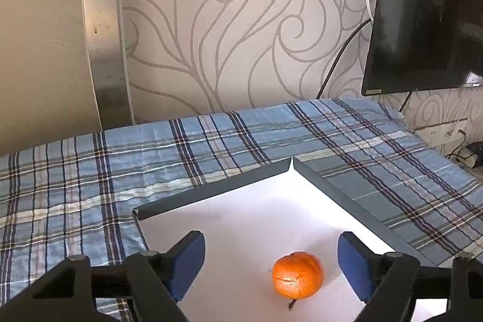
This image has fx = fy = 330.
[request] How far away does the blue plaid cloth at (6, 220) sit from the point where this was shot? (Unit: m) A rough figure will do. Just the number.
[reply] 0.27
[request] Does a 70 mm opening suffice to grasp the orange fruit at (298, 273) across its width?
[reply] yep
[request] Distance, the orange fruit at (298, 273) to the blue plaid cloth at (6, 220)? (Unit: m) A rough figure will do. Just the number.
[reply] 0.33
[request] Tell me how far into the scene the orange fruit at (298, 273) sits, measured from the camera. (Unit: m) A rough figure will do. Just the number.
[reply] 0.23
